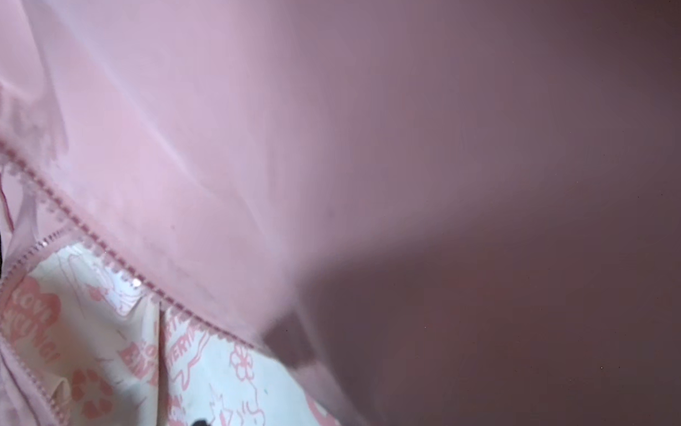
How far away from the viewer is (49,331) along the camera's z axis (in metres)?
0.167

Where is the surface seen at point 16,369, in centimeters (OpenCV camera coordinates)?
(-14.8, 6.7, 14.8)

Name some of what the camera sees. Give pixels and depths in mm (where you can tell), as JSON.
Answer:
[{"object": "heart", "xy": [36, 311], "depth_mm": 167}, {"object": "flower doodle", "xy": [242, 361]}]

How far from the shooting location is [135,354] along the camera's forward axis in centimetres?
18.4

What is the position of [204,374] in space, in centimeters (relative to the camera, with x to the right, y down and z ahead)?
(-6.4, 7.0, 16.4)

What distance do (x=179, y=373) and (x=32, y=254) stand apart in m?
0.100

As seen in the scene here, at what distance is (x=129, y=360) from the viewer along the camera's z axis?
0.182 meters

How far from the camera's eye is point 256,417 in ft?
0.444

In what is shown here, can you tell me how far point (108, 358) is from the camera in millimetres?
179

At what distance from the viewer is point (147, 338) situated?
0.605 ft

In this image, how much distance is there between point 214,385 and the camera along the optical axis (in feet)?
0.518

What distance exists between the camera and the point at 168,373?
0.185 meters
